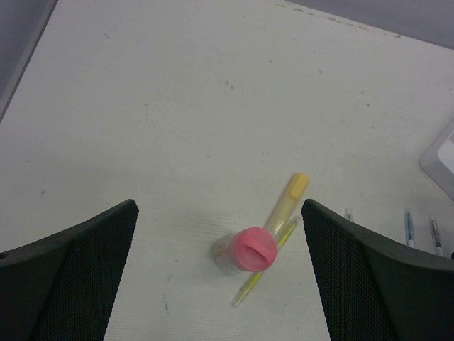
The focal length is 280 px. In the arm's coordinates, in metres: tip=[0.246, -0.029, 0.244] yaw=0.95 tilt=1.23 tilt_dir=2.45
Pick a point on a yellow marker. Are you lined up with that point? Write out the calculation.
Yellow marker: at (284, 207)
Going straight down, the gripper lands at: (188, 256)
Gap right in the image ≈ 0.136 m
Gap up in the image ≈ 0.070 m
Image right, in the arm's axes = (cos(yaw), sin(yaw)) = (cos(0.95), sin(0.95)) = (0.582, 0.813)
Image up, in the arm's axes = (-sin(yaw), cos(yaw)) = (-0.813, 0.582)
Move = gap right * image right + gap up * image up = 0.136 * (0.582, 0.813) + 0.070 * (-0.813, 0.582) = (0.022, 0.151) m
Target = tip + move = (0.246, -0.029) + (0.022, 0.151) = (0.268, 0.122) m
Distance to move = sqrt(0.022^2 + 0.151^2) = 0.153 m
Lined up (within 0.02 m)? 0.153 >= 0.02, so no
